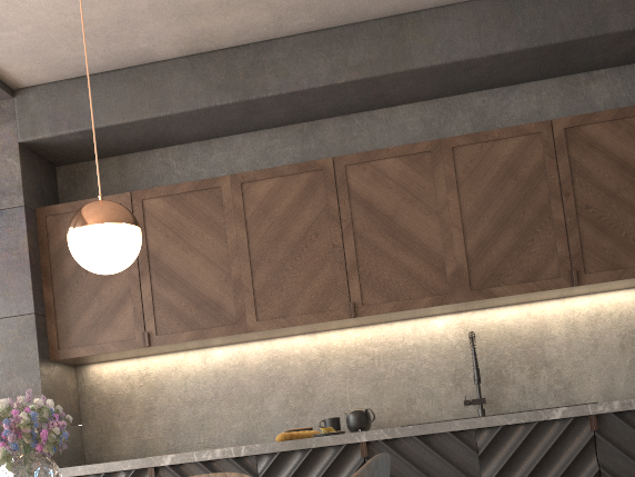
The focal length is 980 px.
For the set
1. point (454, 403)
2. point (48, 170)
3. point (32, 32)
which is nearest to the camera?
point (32, 32)

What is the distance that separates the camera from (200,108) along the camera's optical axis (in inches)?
211

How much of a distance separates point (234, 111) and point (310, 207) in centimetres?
68

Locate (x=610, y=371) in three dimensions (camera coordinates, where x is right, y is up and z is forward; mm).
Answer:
(1554, -706, 5204)

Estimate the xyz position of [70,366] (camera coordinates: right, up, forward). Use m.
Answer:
(-1.43, -0.73, 5.61)

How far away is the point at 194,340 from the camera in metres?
5.25

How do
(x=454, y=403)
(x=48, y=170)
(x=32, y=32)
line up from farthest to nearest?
(x=48, y=170) > (x=454, y=403) > (x=32, y=32)

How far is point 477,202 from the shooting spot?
5155 millimetres

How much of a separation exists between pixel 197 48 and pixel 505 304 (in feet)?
6.96

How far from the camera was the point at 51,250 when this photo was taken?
5.48 metres

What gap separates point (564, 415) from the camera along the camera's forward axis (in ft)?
15.2

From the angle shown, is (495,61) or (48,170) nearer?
(495,61)

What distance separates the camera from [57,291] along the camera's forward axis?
17.8 feet

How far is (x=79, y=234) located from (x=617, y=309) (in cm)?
322

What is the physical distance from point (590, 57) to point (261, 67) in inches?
67.6

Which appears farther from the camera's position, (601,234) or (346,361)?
(346,361)

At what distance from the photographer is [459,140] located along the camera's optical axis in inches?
206

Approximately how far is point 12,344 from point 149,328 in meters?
0.75

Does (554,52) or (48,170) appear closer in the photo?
(554,52)

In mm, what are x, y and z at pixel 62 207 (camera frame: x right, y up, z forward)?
(-1419, 170, 5513)

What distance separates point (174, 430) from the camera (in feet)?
18.1

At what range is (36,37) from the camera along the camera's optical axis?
4.99 meters

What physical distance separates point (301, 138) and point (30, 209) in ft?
5.16
